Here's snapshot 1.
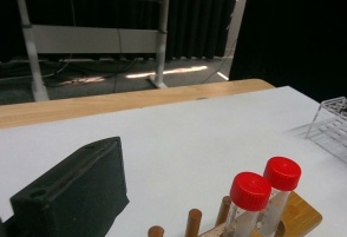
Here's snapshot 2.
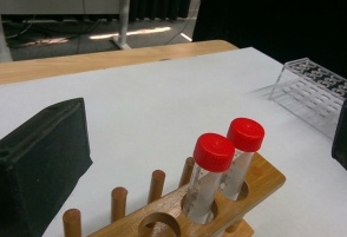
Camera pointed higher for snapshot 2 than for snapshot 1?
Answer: no
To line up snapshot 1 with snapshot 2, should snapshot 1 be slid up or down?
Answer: up
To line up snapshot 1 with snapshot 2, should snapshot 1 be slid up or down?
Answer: up
